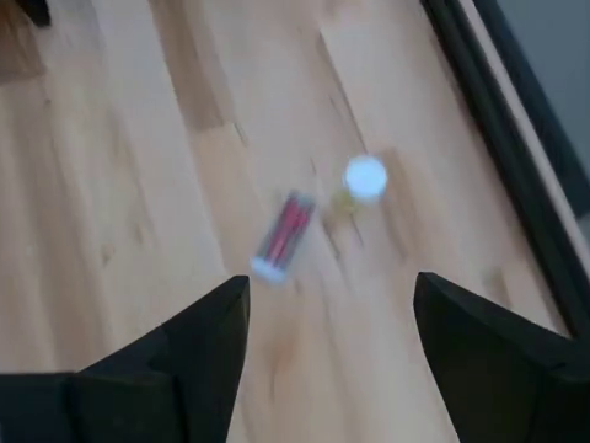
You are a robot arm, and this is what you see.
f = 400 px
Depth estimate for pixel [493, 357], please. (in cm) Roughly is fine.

About 7 cm from the camera.

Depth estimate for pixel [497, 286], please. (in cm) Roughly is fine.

About 30 cm from the camera.

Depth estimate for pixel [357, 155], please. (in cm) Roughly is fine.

About 31 cm from the camera.

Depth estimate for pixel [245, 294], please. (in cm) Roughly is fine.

About 10 cm from the camera.

